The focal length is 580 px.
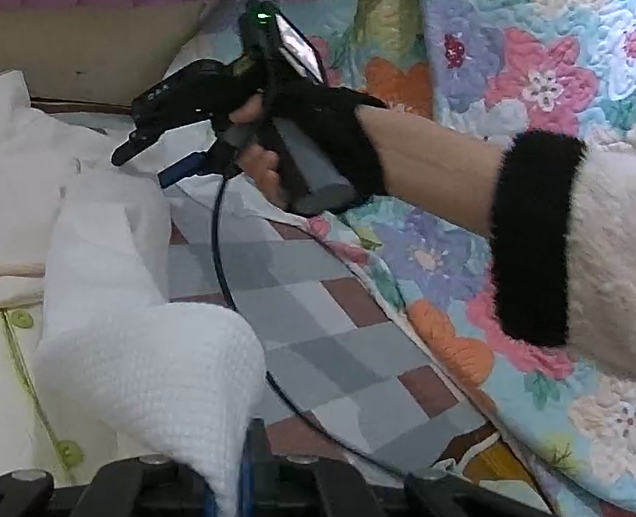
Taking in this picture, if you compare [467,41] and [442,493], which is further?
[467,41]

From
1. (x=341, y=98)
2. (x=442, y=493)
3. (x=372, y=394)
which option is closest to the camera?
(x=442, y=493)

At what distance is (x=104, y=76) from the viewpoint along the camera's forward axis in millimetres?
628

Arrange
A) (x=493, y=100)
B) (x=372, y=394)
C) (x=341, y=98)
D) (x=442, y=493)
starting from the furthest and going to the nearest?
1. (x=493, y=100)
2. (x=372, y=394)
3. (x=341, y=98)
4. (x=442, y=493)

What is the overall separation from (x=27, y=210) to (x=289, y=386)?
252 millimetres

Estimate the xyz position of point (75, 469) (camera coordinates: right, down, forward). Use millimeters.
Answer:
(-131, 116, 285)

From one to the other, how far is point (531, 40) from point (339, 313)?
0.424 meters

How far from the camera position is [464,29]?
2.341ft

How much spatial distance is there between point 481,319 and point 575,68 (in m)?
0.326

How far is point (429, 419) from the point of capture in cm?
51.7

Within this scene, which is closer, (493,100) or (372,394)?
(372,394)

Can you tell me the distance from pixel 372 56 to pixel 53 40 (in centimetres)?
42.0

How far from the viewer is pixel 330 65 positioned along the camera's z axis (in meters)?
0.768

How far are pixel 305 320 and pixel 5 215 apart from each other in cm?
28.6

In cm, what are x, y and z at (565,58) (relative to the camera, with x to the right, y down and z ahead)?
(31.1, -24.5, 64.2)

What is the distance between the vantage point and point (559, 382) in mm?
562

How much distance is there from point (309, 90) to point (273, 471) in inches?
12.58

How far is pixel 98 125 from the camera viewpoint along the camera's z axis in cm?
62.5

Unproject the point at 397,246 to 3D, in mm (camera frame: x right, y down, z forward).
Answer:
(97, -16, 706)

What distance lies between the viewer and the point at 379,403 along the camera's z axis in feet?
1.642

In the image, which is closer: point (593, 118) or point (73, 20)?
point (73, 20)

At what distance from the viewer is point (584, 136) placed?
62.8cm

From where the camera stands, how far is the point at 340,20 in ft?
2.388
